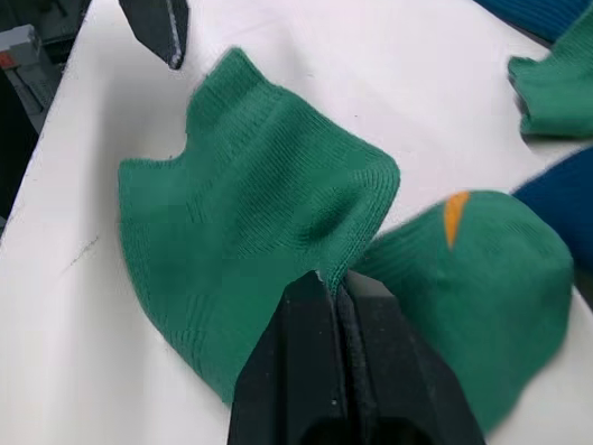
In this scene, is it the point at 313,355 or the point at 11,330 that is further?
the point at 11,330

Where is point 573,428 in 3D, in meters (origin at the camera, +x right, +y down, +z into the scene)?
(0.078, 0.058, 0.119)

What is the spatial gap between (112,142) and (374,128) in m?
0.131

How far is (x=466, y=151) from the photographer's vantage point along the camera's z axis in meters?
0.188

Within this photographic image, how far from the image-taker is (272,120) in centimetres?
12.9

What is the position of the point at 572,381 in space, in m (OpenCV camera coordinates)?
(0.082, 0.047, 0.127)

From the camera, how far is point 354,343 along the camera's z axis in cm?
6.8

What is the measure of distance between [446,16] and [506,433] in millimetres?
226

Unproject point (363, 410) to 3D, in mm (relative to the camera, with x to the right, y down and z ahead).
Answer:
(9, 25, 58)

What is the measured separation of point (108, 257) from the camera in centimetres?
17.6

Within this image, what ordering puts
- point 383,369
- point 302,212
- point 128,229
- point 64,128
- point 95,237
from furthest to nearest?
point 64,128, point 95,237, point 128,229, point 302,212, point 383,369

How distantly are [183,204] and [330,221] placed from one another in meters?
0.055

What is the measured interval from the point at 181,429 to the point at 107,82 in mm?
207

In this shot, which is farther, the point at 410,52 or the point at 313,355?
the point at 410,52

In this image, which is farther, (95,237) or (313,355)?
(95,237)

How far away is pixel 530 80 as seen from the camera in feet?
0.657

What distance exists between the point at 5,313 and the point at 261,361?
14.6 centimetres

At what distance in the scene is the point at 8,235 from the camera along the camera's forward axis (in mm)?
192

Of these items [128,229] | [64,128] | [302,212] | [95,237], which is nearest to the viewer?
[302,212]

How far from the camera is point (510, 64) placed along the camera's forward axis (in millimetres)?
211

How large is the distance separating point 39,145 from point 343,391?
0.231 metres

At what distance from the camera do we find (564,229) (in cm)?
14.3

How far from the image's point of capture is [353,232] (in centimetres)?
10.0
